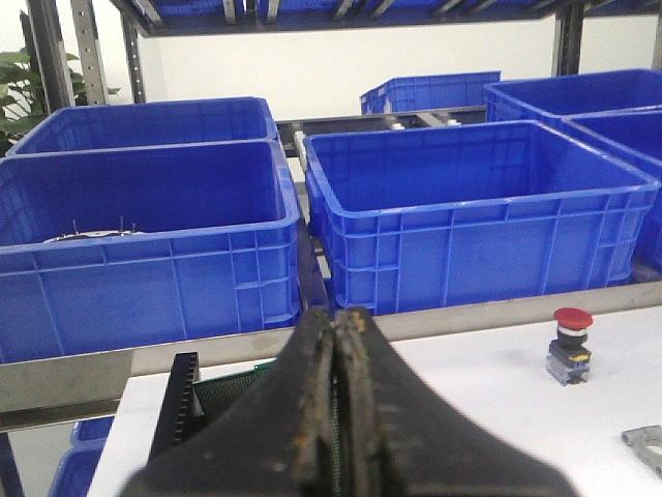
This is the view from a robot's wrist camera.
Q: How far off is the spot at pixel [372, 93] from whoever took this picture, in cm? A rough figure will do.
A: About 225 cm
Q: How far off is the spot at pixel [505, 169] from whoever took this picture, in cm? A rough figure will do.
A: About 95 cm
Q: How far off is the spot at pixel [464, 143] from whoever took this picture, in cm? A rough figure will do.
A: About 91 cm
